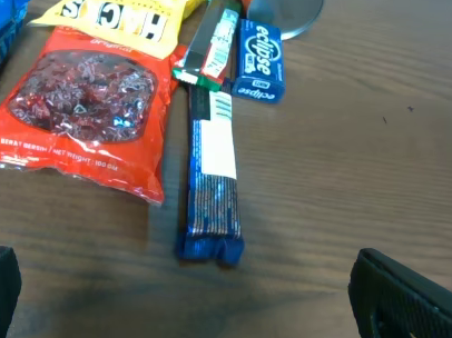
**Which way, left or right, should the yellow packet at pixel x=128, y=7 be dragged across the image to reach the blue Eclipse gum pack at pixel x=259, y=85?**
right

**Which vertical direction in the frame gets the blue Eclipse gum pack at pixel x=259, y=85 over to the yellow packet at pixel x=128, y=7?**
up

